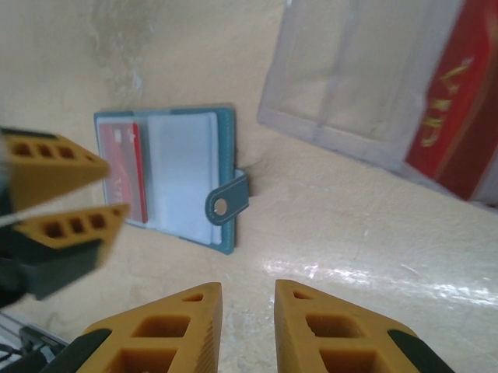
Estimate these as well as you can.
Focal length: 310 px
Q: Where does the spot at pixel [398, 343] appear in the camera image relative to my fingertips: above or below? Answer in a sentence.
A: The spot at pixel [398, 343] appears below the fingertips in the camera image.
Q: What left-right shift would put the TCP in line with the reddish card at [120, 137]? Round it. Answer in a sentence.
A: The TCP must translate sideways to align with the reddish card at [120, 137], by 11 cm to the left.
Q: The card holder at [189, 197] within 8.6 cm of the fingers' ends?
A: no
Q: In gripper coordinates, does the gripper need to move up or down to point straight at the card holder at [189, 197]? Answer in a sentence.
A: In the tool frame, pointing straight at the card holder at [189, 197] requires the gripper to move down.
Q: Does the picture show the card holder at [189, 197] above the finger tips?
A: Yes.
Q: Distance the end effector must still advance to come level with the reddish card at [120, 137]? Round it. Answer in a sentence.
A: Moving straight along its axis, the tool tip reaches the level of the reddish card at [120, 137] after 19 cm.
